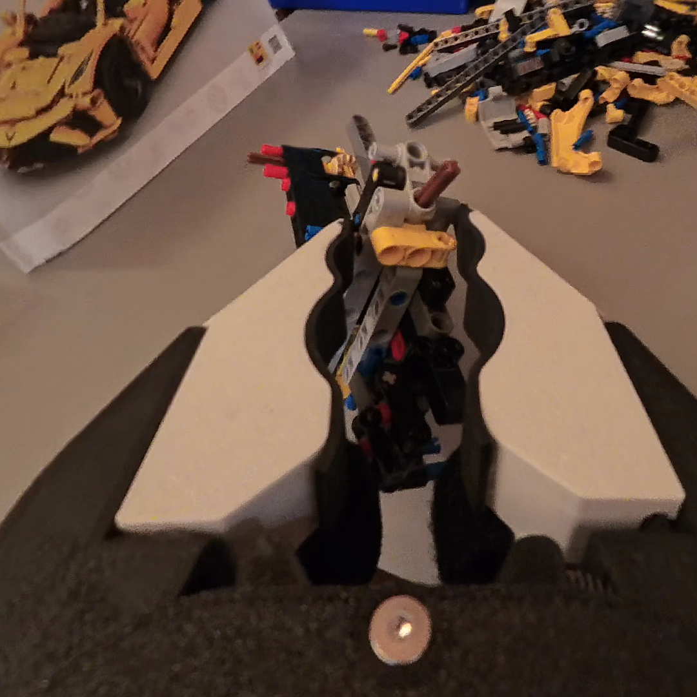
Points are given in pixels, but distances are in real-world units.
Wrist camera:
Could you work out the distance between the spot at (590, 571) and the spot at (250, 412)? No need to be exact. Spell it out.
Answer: two inches
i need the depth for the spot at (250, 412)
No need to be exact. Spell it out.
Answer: three inches
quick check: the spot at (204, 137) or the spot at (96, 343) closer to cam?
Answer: the spot at (96, 343)
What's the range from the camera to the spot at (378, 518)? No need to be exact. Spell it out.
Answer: eight inches
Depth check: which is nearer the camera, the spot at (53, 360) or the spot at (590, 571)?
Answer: the spot at (590, 571)
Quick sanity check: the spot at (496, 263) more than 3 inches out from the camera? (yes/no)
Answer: yes
